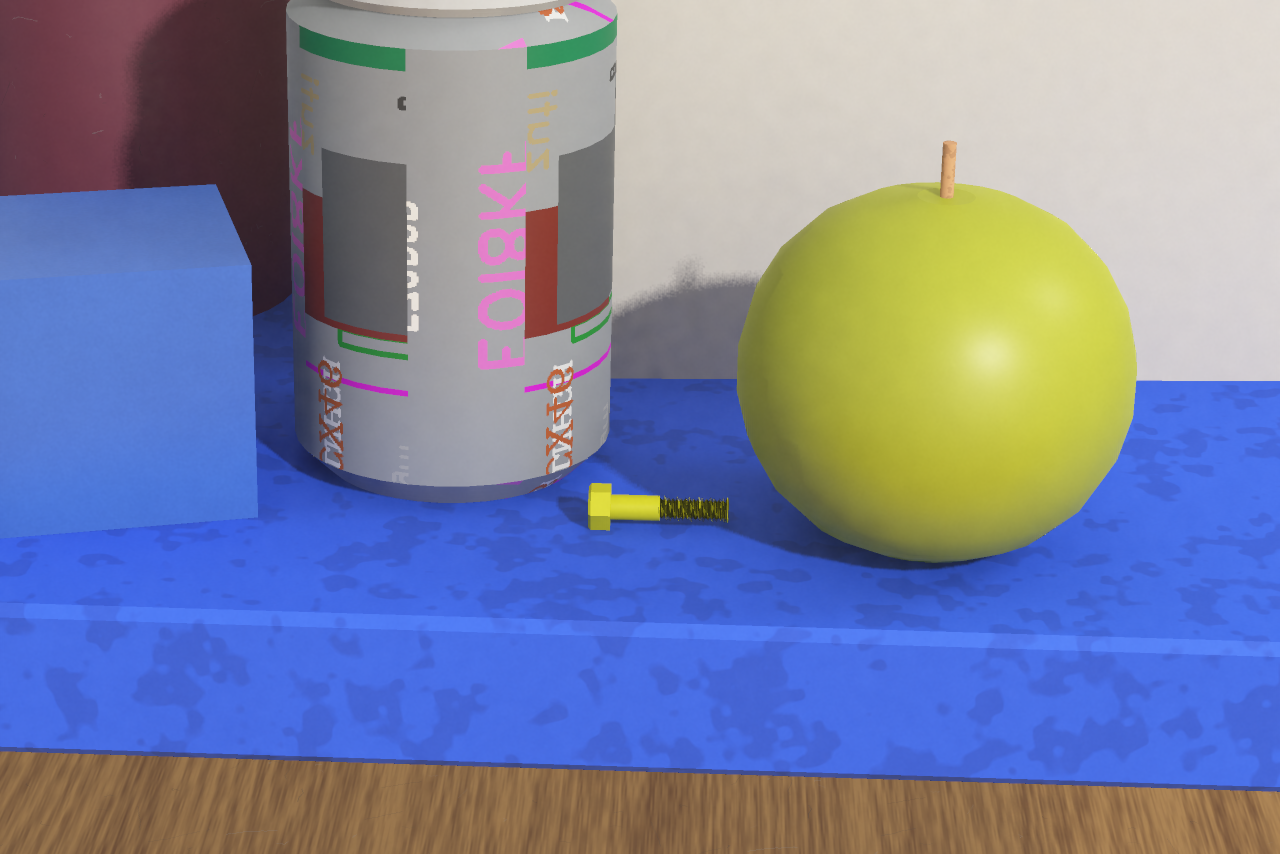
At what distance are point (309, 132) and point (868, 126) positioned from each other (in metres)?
0.129

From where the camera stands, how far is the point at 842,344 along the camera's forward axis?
53.7 cm

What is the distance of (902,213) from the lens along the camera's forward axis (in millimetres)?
549

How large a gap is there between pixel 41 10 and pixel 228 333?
0.389ft

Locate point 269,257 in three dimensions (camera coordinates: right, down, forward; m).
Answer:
(-0.084, -0.038, 0.689)

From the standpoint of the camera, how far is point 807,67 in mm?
633

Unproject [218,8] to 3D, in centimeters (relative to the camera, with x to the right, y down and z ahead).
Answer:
(-9.1, -9.0, 65.7)

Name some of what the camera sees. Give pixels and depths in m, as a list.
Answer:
- bolt [647, 507]: 0.579 m

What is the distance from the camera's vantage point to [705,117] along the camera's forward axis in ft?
2.087

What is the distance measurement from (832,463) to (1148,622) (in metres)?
0.064

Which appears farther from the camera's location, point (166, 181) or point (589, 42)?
point (166, 181)

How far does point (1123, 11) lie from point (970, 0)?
1.26 inches

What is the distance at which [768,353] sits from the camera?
55.0cm

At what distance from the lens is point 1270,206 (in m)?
0.649

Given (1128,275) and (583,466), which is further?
(1128,275)

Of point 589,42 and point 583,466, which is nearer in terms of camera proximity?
point 589,42

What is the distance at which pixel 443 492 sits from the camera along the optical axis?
23.11 inches

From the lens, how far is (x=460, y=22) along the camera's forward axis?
555 millimetres
